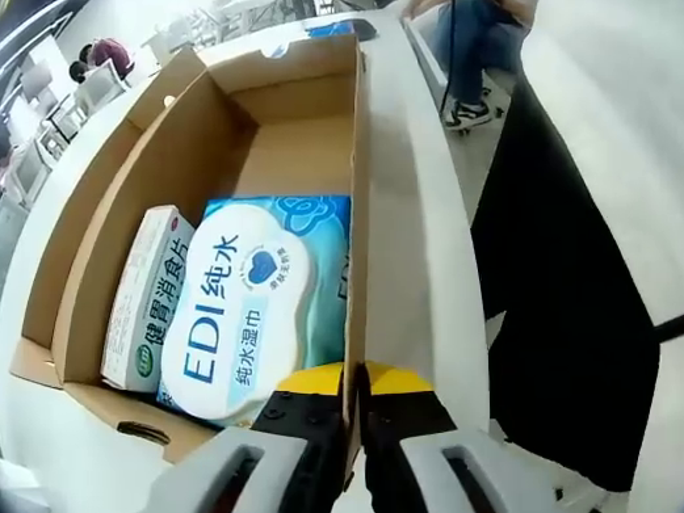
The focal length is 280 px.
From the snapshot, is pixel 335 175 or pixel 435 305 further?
pixel 335 175

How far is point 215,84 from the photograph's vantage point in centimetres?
22.0

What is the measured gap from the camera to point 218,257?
132mm

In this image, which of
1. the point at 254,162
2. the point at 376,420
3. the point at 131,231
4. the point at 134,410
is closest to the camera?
the point at 376,420

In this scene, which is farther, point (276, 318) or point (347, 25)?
point (347, 25)

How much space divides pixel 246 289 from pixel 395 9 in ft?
2.314

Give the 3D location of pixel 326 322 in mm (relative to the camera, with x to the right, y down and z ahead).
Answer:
(-7, 30, 124)

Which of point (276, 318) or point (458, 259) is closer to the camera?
point (276, 318)

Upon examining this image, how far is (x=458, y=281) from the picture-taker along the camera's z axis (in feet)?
0.558

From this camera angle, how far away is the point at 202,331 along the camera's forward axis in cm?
11.6

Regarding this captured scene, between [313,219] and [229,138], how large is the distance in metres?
0.185

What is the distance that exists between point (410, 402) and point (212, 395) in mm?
85

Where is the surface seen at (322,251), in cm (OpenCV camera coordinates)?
(-1.0, -0.3, 13.5)

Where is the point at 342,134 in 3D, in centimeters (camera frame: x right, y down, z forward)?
(0.0, -11.4, 24.4)

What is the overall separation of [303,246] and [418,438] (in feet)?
0.314

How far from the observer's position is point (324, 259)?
0.133 meters

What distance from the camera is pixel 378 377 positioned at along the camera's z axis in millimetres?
93

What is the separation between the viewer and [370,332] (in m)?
0.167

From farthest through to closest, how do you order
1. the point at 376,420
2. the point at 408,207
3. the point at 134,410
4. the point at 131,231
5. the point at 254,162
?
1. the point at 254,162
2. the point at 408,207
3. the point at 131,231
4. the point at 134,410
5. the point at 376,420

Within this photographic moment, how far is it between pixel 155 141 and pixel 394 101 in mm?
237

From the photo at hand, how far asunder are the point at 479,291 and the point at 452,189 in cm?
8.4

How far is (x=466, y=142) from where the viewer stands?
119.5 cm

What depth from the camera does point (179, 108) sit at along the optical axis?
18.0cm
